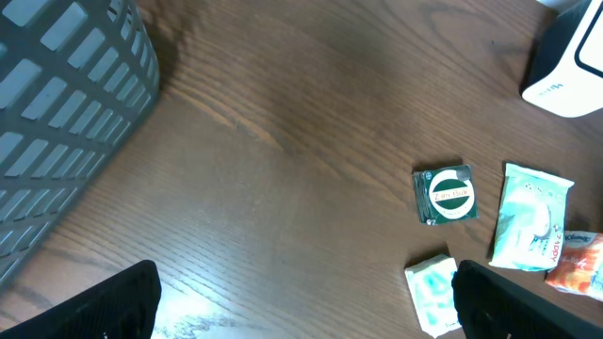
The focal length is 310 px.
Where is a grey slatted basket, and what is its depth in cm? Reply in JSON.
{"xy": [80, 65], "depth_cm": 18.2}
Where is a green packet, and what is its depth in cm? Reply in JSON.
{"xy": [445, 192], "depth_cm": 34.4}
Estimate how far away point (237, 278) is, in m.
0.324
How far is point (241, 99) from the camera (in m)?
0.345
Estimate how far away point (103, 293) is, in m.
0.073
